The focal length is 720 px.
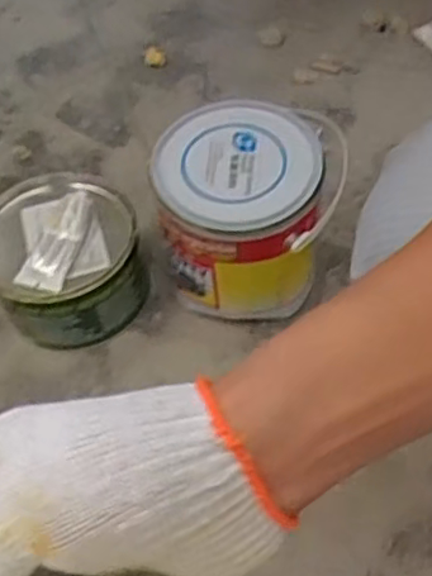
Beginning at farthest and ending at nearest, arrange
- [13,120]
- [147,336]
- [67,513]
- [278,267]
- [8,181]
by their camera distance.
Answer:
1. [13,120]
2. [8,181]
3. [147,336]
4. [278,267]
5. [67,513]

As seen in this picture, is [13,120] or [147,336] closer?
[147,336]

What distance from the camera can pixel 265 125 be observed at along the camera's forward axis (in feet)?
2.230

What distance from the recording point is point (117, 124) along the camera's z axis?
3.052 feet

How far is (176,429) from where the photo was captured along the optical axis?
23.0 cm

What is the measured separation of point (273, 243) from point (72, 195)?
21.3 cm

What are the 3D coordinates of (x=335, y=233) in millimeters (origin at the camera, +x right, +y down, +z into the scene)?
(136, -62, 814)

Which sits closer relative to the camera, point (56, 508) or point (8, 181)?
point (56, 508)

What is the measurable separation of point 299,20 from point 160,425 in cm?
98.5

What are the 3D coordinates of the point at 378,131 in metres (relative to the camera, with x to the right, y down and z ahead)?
(0.204, -0.198, 0.896)

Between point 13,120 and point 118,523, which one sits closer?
point 118,523

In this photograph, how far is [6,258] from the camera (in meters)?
0.707

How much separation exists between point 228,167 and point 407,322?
0.421 m

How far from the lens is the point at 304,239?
2.112 ft

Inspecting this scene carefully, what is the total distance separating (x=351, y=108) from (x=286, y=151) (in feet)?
0.977

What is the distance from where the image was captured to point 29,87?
98.1 cm

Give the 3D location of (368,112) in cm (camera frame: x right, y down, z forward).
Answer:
(19.5, -22.6, 91.4)

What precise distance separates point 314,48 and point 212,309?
0.481 metres

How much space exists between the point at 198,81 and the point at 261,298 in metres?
0.377

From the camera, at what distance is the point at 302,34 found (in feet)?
3.353

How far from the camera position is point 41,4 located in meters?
1.037

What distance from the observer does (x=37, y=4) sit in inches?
40.86

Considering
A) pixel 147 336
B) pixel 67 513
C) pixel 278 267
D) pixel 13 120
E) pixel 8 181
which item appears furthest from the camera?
pixel 13 120
